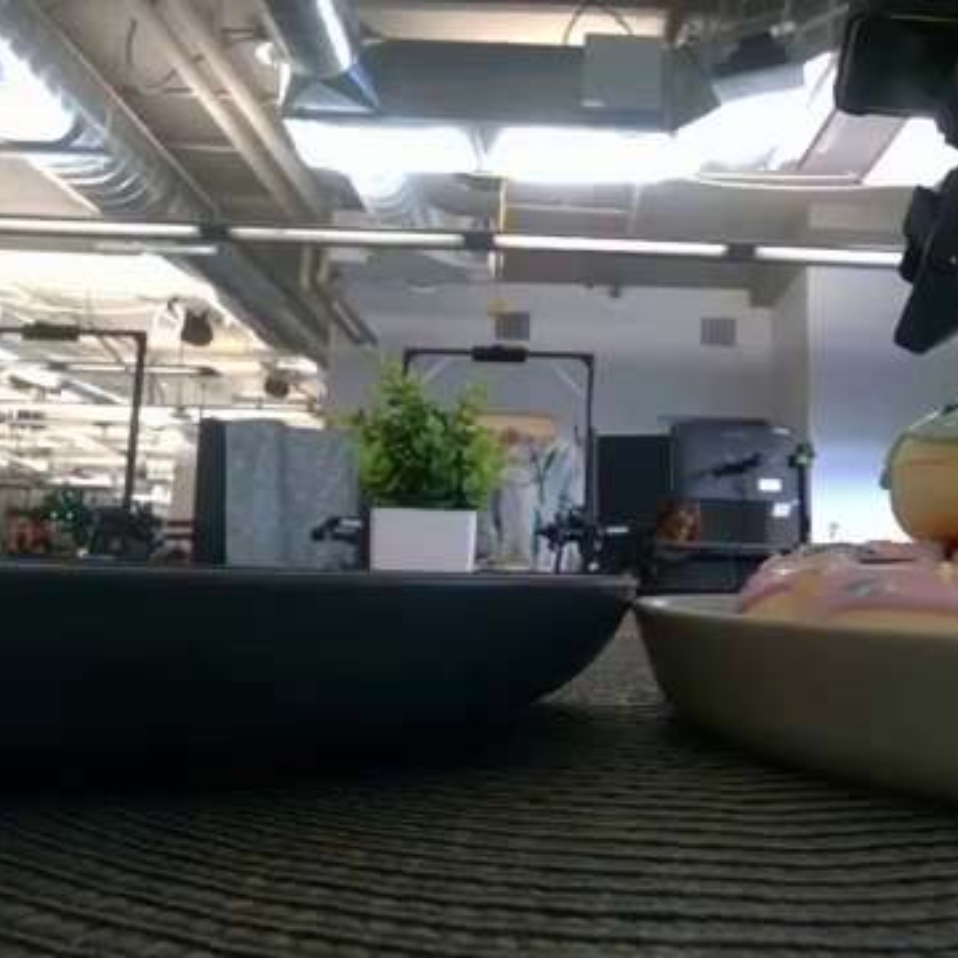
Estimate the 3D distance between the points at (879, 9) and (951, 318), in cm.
11.0
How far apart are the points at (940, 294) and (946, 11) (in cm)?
9.5
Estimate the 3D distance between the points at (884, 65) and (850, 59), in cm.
1.3
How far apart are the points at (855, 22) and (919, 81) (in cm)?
3.4
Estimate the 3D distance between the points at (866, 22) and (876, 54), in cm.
1.4
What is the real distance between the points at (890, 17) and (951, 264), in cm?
10.9
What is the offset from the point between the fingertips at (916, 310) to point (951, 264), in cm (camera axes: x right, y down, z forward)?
0.1, -0.9, -2.2
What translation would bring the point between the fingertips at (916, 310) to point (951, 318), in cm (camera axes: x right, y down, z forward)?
2.0, -0.1, 2.0
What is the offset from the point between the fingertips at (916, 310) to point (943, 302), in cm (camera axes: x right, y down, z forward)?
1.8, -0.7, 2.3
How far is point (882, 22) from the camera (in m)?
0.308
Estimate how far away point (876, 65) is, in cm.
32.4
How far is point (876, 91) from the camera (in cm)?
33.5
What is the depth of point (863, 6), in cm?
30.3
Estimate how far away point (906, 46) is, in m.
0.314
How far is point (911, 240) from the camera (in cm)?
34.2
